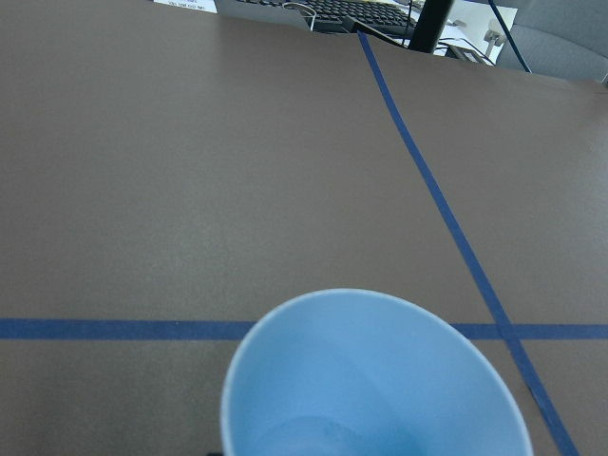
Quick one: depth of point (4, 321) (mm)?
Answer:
Around 187 mm.
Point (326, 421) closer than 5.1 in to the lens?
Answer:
no
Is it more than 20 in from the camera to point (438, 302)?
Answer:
no
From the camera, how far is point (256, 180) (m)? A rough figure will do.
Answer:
About 0.29 m from the camera.
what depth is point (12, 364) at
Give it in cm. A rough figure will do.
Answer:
Approximately 17 cm.
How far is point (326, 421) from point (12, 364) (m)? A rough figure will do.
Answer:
About 0.13 m.
